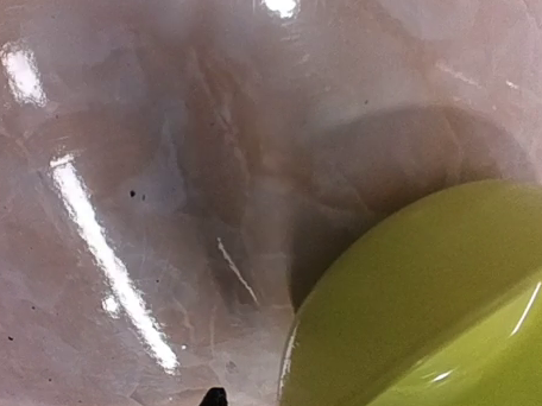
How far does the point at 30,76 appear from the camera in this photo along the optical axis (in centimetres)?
7.0

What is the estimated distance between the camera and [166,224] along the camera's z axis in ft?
0.305

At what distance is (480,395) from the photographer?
12.4cm

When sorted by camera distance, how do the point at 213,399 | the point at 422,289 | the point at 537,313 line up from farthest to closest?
the point at 537,313, the point at 213,399, the point at 422,289

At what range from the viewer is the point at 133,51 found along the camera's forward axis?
73mm

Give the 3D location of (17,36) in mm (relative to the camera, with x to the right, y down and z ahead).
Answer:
(-49, -32, 66)

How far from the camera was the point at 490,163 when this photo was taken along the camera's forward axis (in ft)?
0.339

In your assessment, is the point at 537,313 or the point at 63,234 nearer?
the point at 63,234

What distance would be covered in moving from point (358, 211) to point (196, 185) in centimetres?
4.0

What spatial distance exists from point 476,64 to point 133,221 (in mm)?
87

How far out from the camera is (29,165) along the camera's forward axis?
0.260ft

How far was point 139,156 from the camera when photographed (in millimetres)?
84

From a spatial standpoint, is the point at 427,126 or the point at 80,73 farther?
the point at 427,126

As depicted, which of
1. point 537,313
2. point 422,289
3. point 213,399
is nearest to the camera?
point 422,289

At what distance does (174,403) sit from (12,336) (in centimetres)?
5.7

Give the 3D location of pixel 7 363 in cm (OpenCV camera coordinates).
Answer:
(-8.1, 5.0, 10.5)

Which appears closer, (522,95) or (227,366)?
(522,95)

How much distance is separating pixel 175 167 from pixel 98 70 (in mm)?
26

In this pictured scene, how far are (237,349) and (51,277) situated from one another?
0.185ft

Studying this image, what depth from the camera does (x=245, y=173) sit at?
0.297 feet

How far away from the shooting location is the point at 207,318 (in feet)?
0.359

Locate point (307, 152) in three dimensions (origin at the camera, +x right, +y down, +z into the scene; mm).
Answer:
(8, -11, 91)

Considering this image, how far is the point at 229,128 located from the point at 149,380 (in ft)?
0.273
